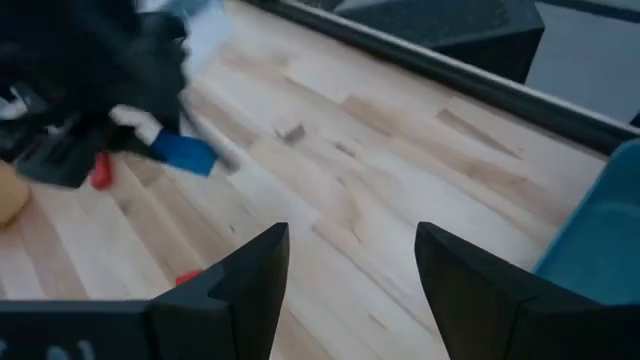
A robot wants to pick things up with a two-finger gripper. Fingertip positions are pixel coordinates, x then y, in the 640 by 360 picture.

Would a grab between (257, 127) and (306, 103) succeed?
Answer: No

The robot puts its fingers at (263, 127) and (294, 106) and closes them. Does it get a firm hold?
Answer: No

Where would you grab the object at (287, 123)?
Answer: [[270, 136], [305, 117]]

